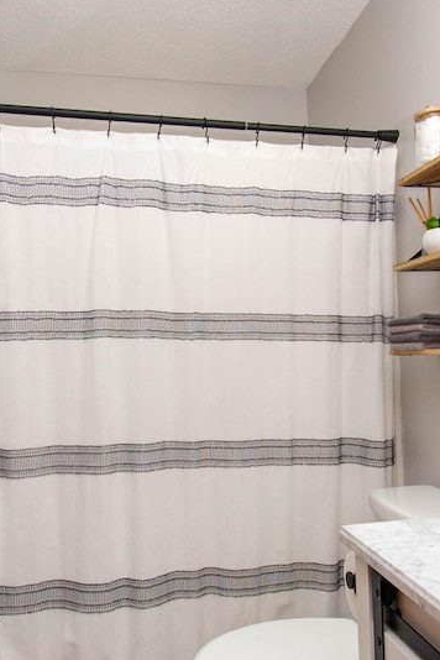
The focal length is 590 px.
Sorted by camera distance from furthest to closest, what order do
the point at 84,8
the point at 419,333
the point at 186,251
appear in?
1. the point at 84,8
2. the point at 186,251
3. the point at 419,333

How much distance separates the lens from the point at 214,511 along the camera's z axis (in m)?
1.85

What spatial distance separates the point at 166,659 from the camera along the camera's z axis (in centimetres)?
179

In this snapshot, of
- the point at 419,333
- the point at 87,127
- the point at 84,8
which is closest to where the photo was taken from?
the point at 419,333

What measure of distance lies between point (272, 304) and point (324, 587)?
3.07ft

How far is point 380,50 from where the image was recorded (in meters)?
2.12

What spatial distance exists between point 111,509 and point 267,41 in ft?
6.33

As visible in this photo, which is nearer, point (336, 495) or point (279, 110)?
point (336, 495)

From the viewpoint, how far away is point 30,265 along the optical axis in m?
1.76

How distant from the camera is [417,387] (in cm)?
192

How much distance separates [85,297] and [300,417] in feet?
2.54

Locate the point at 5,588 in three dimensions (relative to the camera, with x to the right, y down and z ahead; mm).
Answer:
(-632, 764, 1721)

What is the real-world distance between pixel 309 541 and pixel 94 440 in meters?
0.77

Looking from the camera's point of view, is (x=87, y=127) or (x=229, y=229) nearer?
(x=229, y=229)

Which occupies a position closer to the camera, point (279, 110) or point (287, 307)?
point (287, 307)

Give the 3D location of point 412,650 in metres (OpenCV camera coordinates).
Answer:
(0.28, 0.47, 0.86)

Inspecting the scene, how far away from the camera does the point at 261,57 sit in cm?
260

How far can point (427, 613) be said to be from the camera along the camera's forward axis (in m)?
0.81

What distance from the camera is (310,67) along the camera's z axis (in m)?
2.71

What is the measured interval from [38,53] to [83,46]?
8.2 inches

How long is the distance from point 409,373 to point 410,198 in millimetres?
565

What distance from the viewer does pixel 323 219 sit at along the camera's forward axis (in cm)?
195

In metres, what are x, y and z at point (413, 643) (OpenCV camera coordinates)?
(0.28, 0.46, 0.85)
